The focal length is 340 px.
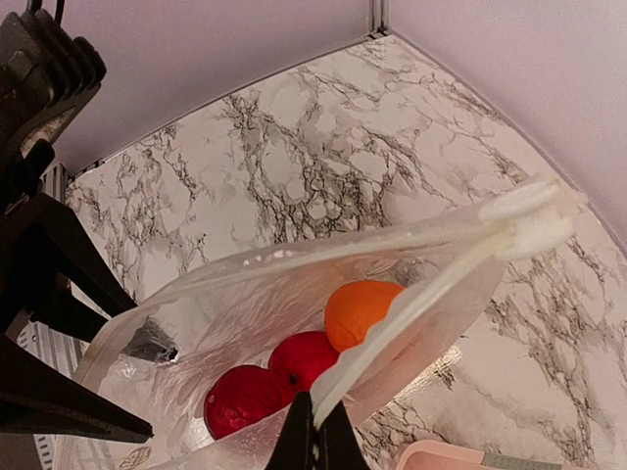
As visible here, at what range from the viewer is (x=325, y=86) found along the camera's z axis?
1.727 ft

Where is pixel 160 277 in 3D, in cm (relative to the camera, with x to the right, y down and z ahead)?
(-18.4, 5.7, 39.8)

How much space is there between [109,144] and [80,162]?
0.07 metres

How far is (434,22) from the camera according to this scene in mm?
505

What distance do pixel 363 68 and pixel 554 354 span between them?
0.53 m

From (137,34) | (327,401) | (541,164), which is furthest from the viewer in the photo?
(137,34)

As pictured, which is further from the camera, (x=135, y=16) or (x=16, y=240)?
(x=135, y=16)

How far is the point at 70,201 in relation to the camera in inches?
19.34

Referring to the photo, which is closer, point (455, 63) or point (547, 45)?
point (547, 45)

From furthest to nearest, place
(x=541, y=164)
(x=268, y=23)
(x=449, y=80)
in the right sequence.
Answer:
(x=268, y=23) > (x=449, y=80) > (x=541, y=164)

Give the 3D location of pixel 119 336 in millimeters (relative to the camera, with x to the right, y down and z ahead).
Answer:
(-81, 45, 126)

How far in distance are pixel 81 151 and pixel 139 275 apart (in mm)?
327

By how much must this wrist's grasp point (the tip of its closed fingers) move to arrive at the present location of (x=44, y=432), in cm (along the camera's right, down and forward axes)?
(-10.3, 2.7, -0.5)

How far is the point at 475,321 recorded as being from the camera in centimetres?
32.4

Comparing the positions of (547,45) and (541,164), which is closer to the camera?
(547,45)

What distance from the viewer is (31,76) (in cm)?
4.8

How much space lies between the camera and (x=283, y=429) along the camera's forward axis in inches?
2.84

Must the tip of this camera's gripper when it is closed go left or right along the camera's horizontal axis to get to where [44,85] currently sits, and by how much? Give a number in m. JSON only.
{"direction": "left", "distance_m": 0.055}

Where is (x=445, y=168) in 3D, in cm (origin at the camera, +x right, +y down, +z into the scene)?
(18.6, -8.5, 42.1)

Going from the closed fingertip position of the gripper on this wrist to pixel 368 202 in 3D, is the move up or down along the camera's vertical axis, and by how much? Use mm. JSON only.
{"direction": "up", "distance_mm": 89}

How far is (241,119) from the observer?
512mm

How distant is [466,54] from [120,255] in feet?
2.09

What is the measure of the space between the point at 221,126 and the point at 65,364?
42.7cm

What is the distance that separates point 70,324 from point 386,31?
0.74 m

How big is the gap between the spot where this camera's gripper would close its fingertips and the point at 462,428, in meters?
0.28

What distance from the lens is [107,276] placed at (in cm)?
12.0

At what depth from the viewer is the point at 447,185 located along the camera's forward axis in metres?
0.41
